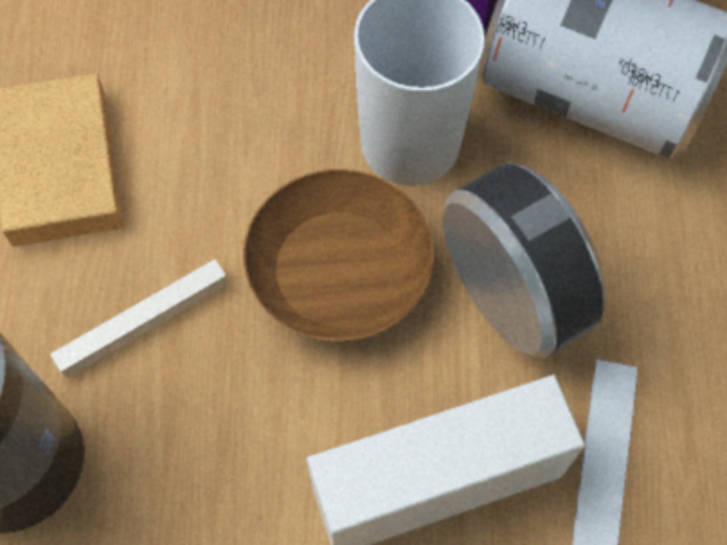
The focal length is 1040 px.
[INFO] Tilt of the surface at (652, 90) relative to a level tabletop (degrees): 53 degrees
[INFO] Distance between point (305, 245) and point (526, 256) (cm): 12.9 centimetres
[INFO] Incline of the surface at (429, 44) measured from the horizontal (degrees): 88 degrees
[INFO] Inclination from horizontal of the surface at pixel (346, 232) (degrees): 0 degrees
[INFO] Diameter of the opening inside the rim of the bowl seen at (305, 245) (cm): 8.7 centimetres
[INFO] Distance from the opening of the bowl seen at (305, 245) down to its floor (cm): 1.8 centimetres
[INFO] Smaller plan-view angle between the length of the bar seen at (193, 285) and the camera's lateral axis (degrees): 34 degrees
